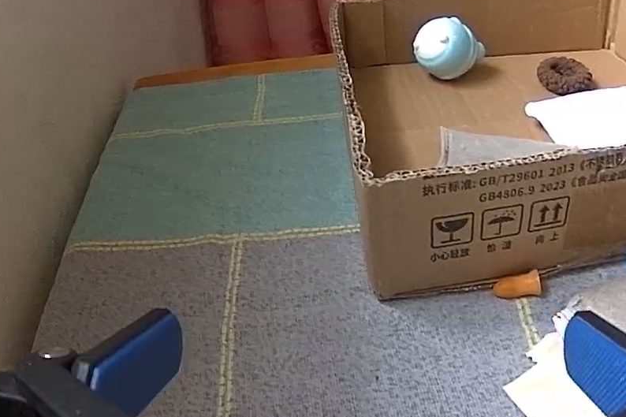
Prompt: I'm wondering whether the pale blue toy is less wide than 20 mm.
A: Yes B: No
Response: B

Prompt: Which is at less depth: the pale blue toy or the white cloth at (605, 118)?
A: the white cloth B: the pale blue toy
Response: A

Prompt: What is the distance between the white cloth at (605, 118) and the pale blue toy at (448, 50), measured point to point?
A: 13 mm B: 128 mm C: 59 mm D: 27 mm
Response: B

